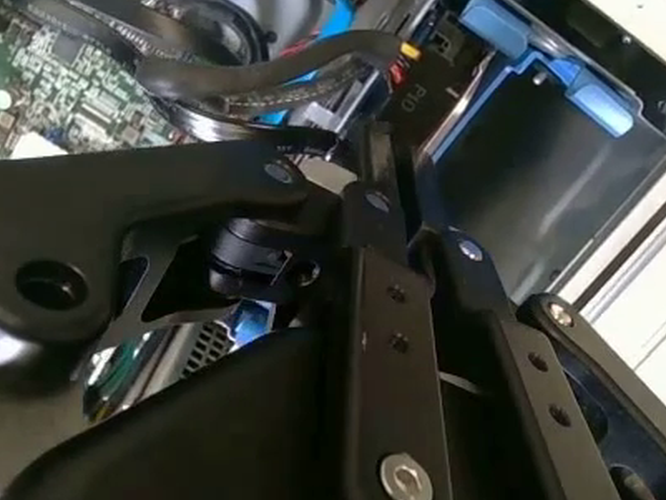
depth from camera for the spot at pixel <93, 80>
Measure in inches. 11.6
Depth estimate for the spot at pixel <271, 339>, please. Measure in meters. 0.090
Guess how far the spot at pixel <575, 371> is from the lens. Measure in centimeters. 10.9
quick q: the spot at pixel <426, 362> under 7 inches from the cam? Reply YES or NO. YES
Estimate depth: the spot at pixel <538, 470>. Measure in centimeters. 7.5
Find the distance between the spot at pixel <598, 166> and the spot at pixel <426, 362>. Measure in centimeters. 12.1
